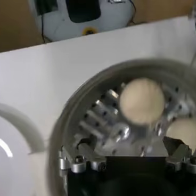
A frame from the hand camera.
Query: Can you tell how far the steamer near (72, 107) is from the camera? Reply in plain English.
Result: The distance from the camera to the steamer near (72, 107) is 0.281 m.
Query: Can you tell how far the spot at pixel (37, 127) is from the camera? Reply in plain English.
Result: The distance from the camera to the spot at pixel (37, 127) is 0.461 m.
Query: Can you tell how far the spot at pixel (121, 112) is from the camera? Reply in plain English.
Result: The distance from the camera to the spot at pixel (121, 112) is 0.309 m.
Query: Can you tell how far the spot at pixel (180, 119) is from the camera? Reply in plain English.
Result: The distance from the camera to the spot at pixel (180, 119) is 0.302 m.
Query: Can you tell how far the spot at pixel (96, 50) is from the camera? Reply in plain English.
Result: The distance from the camera to the spot at pixel (96, 50) is 0.456 m.
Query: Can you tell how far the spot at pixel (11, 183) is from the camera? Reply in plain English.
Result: The distance from the camera to the spot at pixel (11, 183) is 0.455 m.
